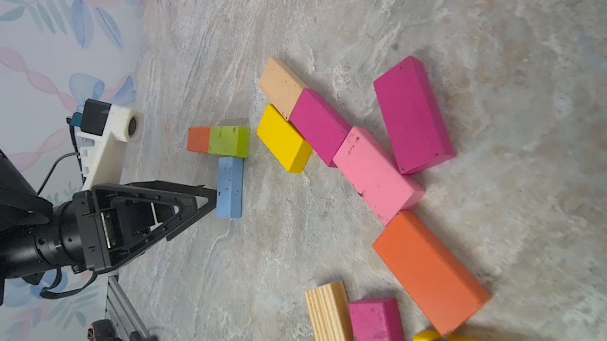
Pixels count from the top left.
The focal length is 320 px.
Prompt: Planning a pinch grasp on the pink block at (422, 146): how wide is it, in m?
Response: About 0.031m across.

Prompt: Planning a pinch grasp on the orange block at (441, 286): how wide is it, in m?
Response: About 0.032m across.

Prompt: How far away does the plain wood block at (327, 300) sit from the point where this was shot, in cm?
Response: Close to 23.1cm.

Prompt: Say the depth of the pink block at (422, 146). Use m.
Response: Roughly 0.183m.

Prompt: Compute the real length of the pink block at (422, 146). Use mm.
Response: Approximately 63mm.

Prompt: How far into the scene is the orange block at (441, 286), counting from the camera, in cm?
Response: Approximately 17.1cm.

